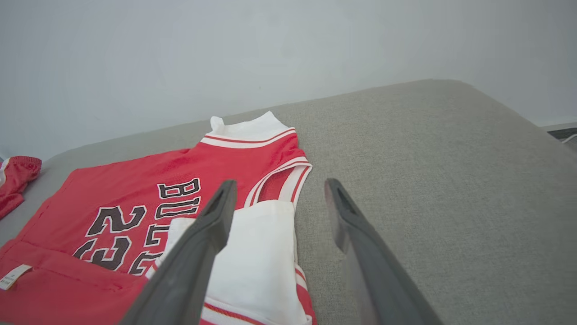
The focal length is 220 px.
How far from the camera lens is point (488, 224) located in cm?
18.6

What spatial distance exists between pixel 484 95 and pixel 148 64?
0.742 meters

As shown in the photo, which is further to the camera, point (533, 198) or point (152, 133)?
point (152, 133)

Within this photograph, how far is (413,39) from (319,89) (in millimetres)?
247

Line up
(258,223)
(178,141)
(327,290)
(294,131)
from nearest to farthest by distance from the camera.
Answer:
(327,290) < (258,223) < (294,131) < (178,141)

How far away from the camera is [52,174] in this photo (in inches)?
17.01

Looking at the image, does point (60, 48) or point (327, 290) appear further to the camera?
point (60, 48)

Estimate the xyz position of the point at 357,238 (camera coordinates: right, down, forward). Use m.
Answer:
(0.023, 0.025, 0.073)

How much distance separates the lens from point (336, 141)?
304 mm

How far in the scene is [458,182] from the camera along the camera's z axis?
22.1 cm

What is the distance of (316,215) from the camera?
223 millimetres

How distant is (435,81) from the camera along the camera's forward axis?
42.7cm

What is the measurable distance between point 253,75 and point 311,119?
299mm

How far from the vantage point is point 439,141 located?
270 mm

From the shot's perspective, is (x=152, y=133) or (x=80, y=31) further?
(x=80, y=31)

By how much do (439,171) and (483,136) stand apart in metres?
0.096

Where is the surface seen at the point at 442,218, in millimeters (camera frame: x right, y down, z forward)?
(141, 51, 197)

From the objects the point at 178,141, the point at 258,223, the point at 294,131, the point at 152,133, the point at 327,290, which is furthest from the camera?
the point at 152,133

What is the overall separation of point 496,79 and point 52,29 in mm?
1162

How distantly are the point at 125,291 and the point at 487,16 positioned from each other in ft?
2.623

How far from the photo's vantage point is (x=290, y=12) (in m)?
0.496

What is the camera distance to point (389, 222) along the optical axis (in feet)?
0.669

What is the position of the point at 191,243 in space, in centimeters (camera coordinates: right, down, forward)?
(-3.1, 2.6, 7.1)
